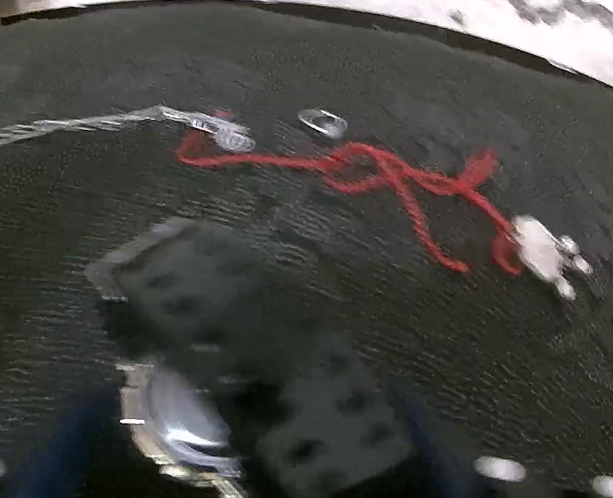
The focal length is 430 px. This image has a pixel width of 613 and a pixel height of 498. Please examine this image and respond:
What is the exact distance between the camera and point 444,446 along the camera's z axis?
8.9 centimetres

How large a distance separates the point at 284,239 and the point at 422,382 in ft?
0.225

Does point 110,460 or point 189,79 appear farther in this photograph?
point 189,79

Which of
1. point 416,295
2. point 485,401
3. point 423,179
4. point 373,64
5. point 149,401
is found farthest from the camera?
point 373,64

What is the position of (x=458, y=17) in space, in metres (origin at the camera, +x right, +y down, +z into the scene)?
(0.550, -0.797, 1.279)

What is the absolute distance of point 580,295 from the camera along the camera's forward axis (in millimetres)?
155

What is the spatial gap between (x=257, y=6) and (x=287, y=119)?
53.43 inches

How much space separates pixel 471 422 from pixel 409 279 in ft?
0.177

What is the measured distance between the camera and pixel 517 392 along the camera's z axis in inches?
4.92

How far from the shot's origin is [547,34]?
4.129 ft

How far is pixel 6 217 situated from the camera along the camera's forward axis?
0.147 m

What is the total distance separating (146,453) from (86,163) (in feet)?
0.434

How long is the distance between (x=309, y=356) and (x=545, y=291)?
0.108 m

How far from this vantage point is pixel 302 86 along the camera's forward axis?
0.226 metres

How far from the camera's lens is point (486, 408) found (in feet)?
0.396

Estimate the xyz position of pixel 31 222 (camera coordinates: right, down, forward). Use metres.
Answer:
(-0.108, -0.012, 0.146)

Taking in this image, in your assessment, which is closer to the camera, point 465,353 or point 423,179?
point 465,353

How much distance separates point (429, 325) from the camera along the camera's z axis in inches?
5.43

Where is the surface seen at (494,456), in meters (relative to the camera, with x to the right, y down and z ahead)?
(0.059, 0.060, 0.111)

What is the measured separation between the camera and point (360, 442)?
0.089m

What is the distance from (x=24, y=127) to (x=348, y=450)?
217 millimetres

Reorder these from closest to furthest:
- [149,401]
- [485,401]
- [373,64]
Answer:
[149,401] < [485,401] < [373,64]

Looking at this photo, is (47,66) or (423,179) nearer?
(423,179)
